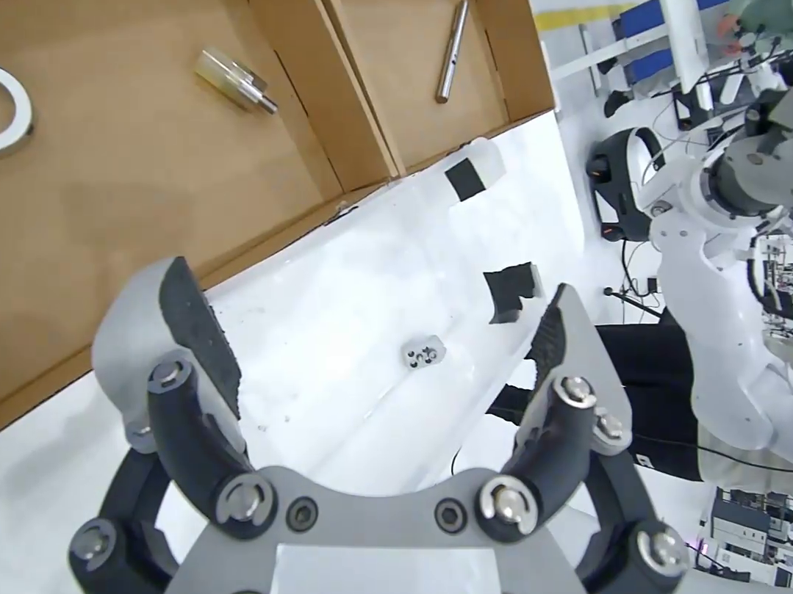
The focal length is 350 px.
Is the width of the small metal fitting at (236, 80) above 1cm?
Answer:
yes
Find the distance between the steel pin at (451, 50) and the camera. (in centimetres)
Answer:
40.6cm
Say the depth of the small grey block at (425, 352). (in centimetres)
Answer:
35.1cm
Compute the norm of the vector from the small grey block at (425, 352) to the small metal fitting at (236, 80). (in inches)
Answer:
11.2in
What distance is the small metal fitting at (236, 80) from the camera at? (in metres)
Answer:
0.246m
